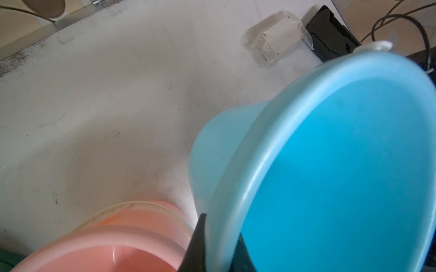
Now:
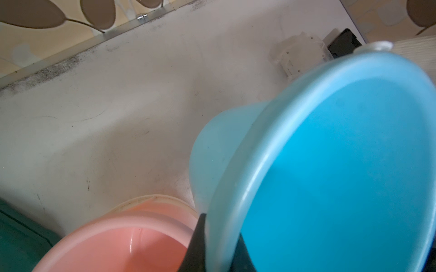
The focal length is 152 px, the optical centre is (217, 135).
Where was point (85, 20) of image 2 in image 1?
[26, 8]
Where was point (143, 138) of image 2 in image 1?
[114, 140]
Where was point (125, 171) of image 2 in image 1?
[97, 179]
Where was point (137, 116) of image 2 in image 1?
[104, 116]
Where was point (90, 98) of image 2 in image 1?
[45, 101]
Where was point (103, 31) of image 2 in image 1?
[52, 20]
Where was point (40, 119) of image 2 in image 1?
out of view
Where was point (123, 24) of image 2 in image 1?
[76, 10]
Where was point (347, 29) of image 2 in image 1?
[324, 6]
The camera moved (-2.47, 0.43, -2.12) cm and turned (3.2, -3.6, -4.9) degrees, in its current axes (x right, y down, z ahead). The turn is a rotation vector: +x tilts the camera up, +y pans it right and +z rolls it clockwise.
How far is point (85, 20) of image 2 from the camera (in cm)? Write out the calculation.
In image 1: (26, 8)
Lens distortion: small, but non-square pixels can throw off triangulation
Depth by eye ≈ 33.8 cm
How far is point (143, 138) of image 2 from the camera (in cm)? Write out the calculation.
In image 1: (114, 140)
Lens distortion: small
Without the rotation = (114, 140) rotated by (-3.2, 3.6, 4.9) degrees = (127, 140)
Parallax in x = 127 - 143 = -16 px
Pixels from centre = 127 - 217 = -90 px
Depth = (focal length × move right - pixels from centre × move ahead) / parallax = (152 × (-2.47) - (-90) × (-2.12)) / (-16) = (-375.44 - 190.8) / (-16) = -566.24 / (-16) = 35.4 cm
